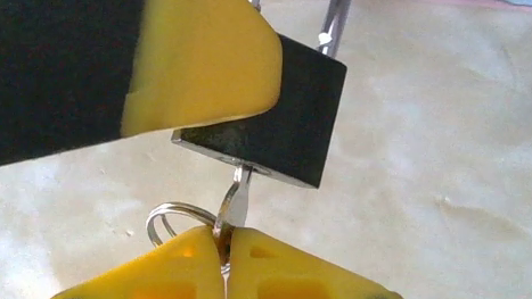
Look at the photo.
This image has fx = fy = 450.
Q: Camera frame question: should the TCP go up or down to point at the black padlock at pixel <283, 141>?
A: up
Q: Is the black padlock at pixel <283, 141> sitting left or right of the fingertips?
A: right
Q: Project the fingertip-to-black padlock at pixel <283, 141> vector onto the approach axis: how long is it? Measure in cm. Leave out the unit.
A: 0.7
